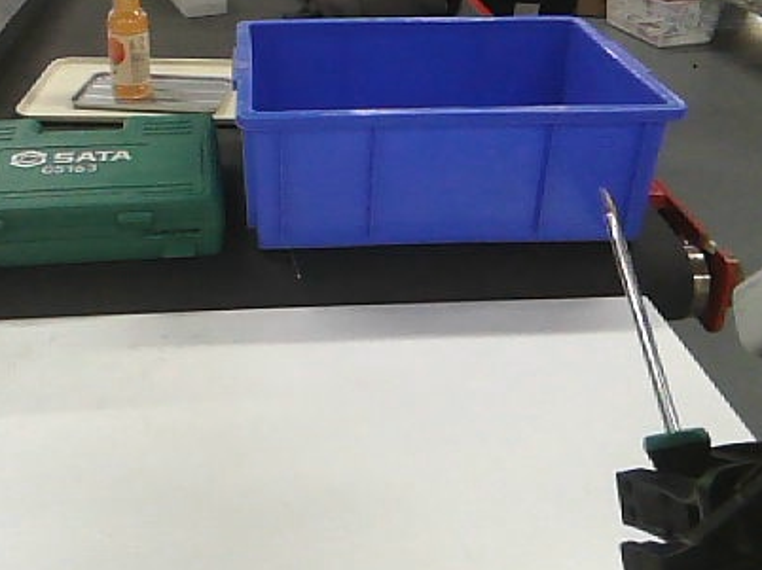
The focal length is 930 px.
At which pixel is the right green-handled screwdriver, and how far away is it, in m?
(666, 444), 0.369 m
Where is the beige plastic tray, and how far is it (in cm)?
(52, 91), 148.9 cm
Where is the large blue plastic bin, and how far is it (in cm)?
(417, 131), 97.2 cm
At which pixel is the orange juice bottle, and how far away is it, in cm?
(129, 40), 141.0 cm
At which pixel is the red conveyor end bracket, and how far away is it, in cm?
(721, 266), 106.2 cm
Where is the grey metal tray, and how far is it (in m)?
(199, 93), 1.489 m
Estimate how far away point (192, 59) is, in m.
1.621
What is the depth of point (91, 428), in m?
0.853
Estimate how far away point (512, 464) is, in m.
0.811
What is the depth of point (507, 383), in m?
0.916
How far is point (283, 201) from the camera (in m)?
1.015
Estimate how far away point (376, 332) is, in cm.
98.8
